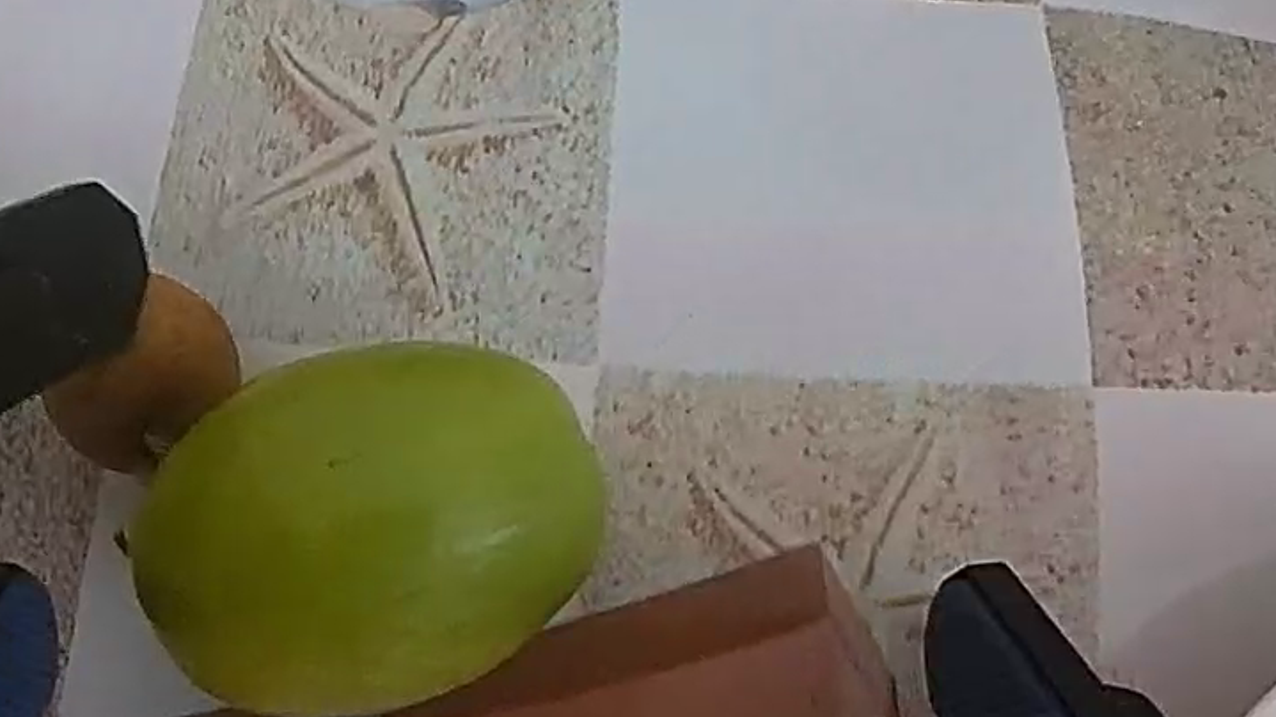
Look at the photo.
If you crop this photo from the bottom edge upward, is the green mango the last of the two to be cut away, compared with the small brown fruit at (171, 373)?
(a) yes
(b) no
b
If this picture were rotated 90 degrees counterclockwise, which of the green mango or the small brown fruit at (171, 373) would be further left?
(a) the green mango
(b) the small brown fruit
b
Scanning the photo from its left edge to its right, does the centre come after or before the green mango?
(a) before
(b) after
b
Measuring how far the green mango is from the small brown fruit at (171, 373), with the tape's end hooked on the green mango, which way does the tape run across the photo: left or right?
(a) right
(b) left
b
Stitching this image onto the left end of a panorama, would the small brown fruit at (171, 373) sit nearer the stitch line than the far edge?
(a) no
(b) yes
a
